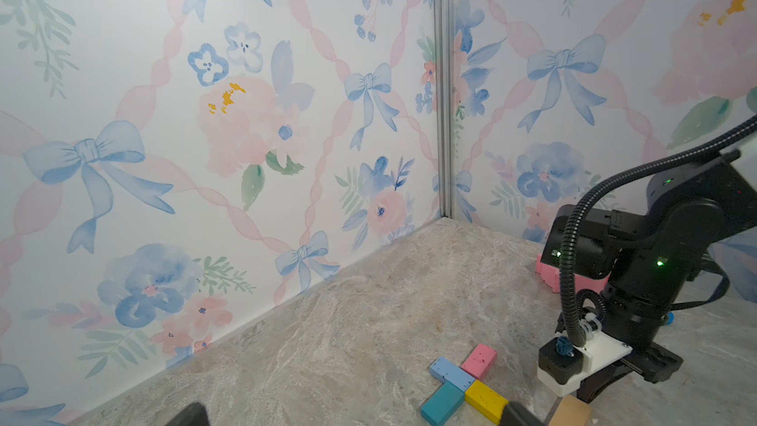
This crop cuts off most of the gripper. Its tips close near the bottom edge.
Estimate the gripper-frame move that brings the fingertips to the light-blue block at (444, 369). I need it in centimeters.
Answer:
right by 13.3 cm, down by 27.6 cm, forward by 26.1 cm
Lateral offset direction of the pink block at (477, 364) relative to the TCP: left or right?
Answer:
right
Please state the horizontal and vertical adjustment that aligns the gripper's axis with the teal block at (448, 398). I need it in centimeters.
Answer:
right by 12.5 cm, down by 27.6 cm
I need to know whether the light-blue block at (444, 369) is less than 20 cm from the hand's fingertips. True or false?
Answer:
false
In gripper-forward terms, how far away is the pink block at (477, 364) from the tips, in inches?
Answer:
approx. 10.4 in
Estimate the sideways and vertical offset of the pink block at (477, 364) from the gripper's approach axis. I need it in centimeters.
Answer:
right by 18.1 cm, down by 26.7 cm
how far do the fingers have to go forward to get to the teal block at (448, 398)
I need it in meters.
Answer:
approx. 0.216 m
